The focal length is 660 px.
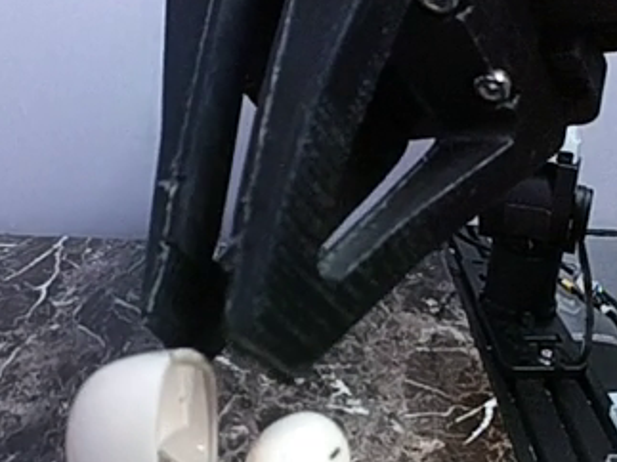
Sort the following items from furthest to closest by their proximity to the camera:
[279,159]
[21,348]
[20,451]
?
1. [21,348]
2. [20,451]
3. [279,159]

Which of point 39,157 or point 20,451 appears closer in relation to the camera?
point 20,451

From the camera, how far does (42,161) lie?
73.9 centimetres

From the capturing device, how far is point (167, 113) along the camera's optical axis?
11.1 centimetres

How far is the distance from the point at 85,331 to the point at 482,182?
452 mm

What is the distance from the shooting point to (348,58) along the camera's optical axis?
0.091 metres

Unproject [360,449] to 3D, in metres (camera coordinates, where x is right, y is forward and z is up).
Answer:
(0.032, 0.388, -0.134)

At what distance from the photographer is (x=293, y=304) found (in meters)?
0.093

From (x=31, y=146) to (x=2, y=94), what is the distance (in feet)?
0.237

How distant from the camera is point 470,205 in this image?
0.117m

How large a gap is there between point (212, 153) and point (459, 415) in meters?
0.363

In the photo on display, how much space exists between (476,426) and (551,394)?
80 mm

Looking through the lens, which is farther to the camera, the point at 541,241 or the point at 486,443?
the point at 541,241

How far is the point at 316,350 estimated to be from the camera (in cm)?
9.7

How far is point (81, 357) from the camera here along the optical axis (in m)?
0.469

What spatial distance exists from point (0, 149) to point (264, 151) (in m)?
0.747

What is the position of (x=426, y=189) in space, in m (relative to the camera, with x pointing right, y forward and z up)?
(0.021, 0.114, 0.007)

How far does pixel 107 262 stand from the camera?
62.8 cm

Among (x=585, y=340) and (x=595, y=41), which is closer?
(x=595, y=41)

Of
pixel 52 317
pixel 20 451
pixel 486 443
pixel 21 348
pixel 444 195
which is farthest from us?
pixel 52 317

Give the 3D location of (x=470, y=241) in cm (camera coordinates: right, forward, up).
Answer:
(17.5, 69.2, -1.1)

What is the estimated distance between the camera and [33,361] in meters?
0.460

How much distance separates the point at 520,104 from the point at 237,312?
6.7 centimetres
